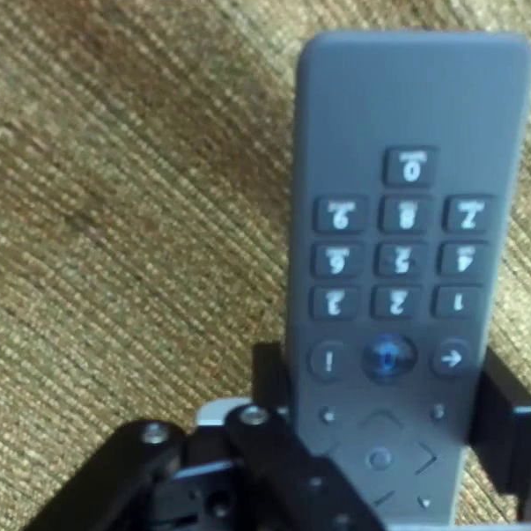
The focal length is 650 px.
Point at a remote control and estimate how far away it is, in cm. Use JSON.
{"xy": [409, 97], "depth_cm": 12.2}
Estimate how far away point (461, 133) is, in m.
0.12
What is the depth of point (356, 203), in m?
0.13
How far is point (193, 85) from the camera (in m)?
0.17
